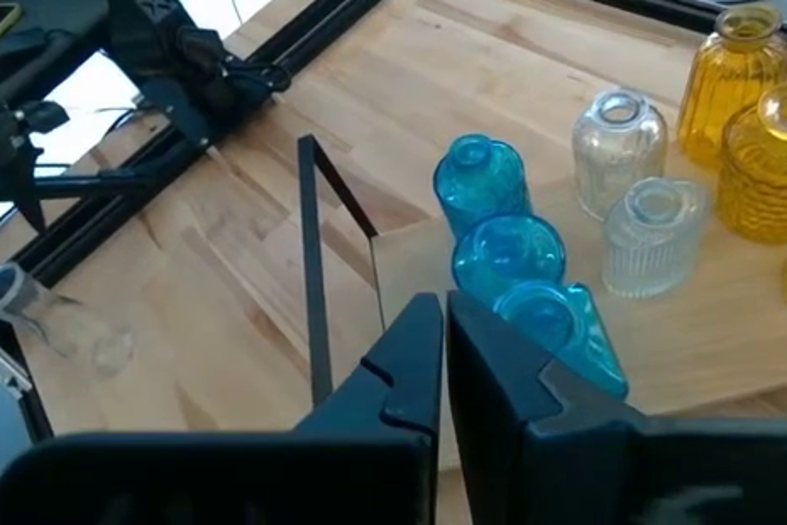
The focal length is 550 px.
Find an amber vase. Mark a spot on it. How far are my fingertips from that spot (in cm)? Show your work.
Where the fingertips would meet: pixel (441, 314), depth ≈ 10.9 cm
Amber vase: pixel (743, 53), depth ≈ 34.6 cm
Forward = object depth − fingertip depth = 34.6 − 10.9 = 23.7 cm
Right of the fingertips ≈ 21.5 cm
Down from the fingertips ≈ -12.4 cm
Distance = √(forward² + right² + down²) = √(23.7² + 21.5² + (-12.4)²) = 34.3 cm
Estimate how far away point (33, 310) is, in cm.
48.0
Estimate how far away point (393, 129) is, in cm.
61.3
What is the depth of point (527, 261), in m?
0.325
